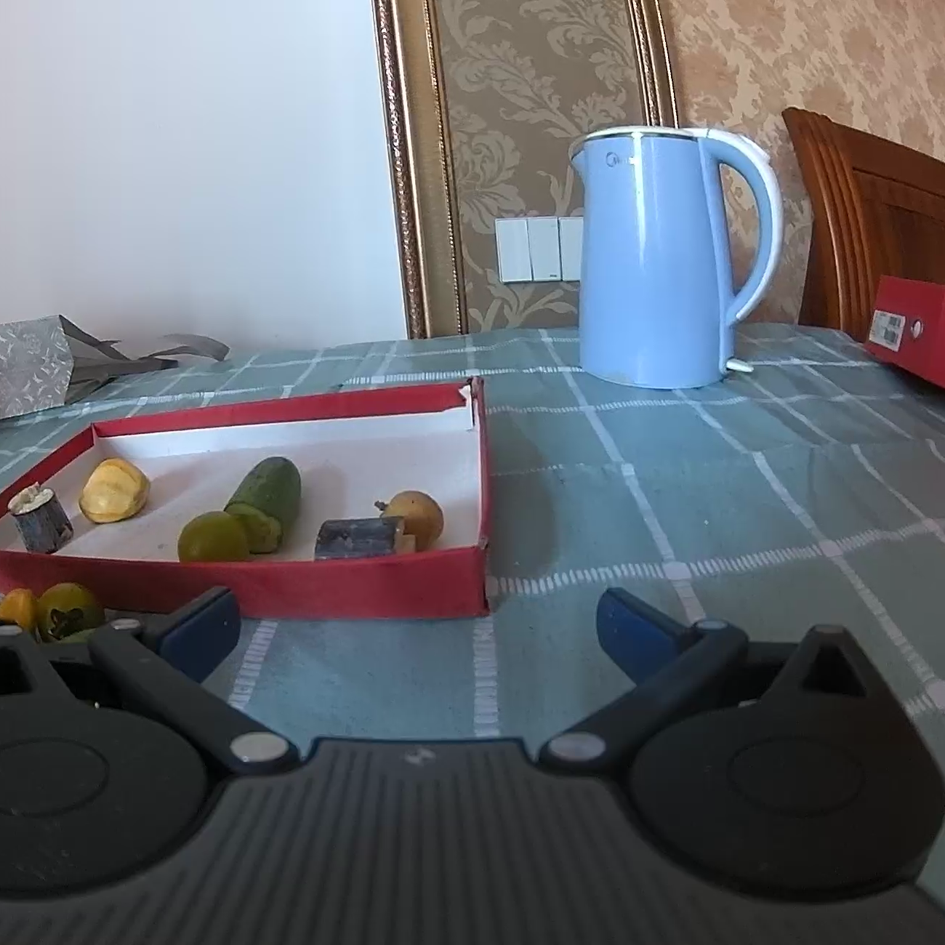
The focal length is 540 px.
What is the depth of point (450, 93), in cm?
60.8
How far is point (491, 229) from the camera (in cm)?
68.4
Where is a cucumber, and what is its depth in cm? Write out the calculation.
Pixel: (267, 500)
Opposite edges: (239, 485), (295, 520)
Span in the image = √((295 − 239)² + (520 − 485)²) = 66 px
Real span ≈ 3.4 cm
Distance = focal length × real span ÷ span in the image = 540 × 3.4 ÷ 66 = 27.8 cm
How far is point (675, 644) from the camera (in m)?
0.089
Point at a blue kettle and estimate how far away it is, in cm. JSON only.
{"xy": [663, 307], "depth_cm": 41.6}
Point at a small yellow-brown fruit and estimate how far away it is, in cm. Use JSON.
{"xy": [114, 493], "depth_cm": 29.8}
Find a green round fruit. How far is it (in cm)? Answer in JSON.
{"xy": [215, 536], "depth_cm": 23.2}
